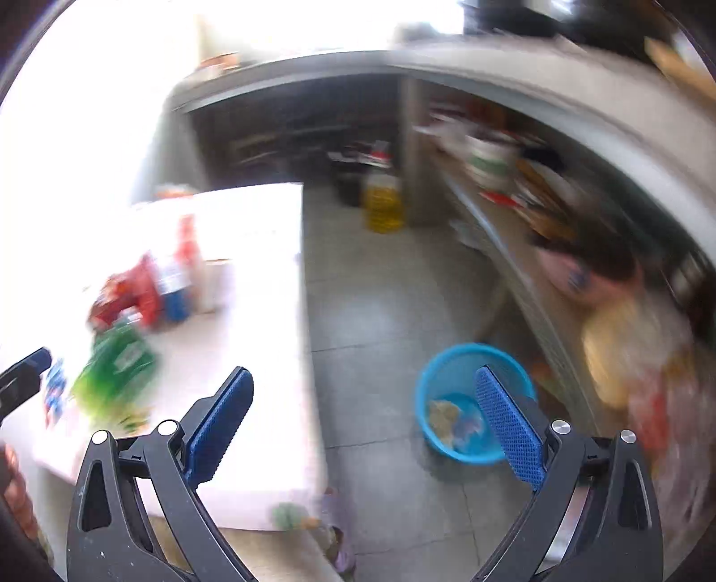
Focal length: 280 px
1. Tell me which of the spot at <219, 89> and the blue basket at <448, 372> is more distant from the lens.
the spot at <219, 89>
2. Tell me which of the spot at <270, 304> and the spot at <489, 135> is more distant from the lens.
the spot at <489, 135>
3. Tell me which of the spot at <414, 408> and the spot at <348, 284> is more distant from the lens.
the spot at <348, 284>
4. Tell me which of the spot at <428, 252> and the spot at <275, 362> is more distant from the lens.
the spot at <428, 252>
5. what's the real distance the spot at <275, 362> to the blue basket at <448, 372>
No need to be exact.
44 centimeters
